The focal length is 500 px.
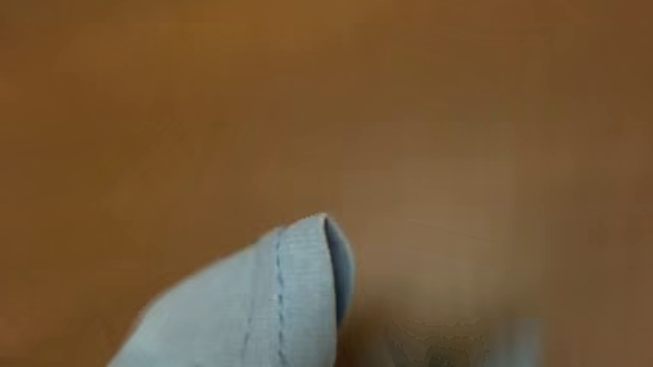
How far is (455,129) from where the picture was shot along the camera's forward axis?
24.4 centimetres

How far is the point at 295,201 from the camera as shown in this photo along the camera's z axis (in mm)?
248

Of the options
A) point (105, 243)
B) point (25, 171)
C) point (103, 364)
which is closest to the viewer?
point (103, 364)

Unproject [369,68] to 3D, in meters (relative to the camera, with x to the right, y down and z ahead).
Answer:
(0.022, -0.060, 0.264)

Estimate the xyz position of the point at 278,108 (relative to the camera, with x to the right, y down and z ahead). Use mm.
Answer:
(-26, -40, 267)

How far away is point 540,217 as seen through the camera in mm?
224

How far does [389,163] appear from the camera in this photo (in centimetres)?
24.5

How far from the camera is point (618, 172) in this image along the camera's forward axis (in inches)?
8.82

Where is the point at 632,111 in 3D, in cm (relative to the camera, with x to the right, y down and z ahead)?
(13.5, -3.2, 23.1)

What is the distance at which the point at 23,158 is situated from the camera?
0.954 ft

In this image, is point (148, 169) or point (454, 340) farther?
point (148, 169)

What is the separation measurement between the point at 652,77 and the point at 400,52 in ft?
0.372

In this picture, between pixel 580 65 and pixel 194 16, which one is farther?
pixel 194 16

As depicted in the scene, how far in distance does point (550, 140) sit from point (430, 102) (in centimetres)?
5.7

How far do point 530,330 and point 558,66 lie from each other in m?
0.123

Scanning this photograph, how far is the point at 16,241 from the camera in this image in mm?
273

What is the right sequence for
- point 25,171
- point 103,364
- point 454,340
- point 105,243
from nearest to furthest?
point 454,340, point 103,364, point 105,243, point 25,171

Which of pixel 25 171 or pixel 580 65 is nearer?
pixel 580 65

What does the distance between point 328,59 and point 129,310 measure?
0.552ft

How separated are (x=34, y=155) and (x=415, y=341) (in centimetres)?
24.3

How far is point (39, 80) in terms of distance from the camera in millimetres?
308

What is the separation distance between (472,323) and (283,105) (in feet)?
0.466

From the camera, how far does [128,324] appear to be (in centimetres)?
24.4
